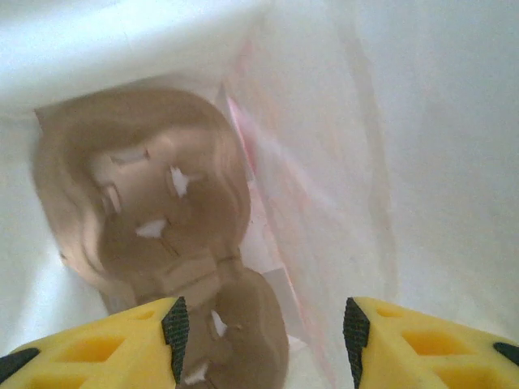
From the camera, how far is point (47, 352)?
Point (47, 352) appears at a camera distance of 0.062 meters.
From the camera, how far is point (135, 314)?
Point (135, 314) appears at a camera distance of 0.079 meters.
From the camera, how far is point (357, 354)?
Point (357, 354) appears at a camera distance of 0.082 meters.
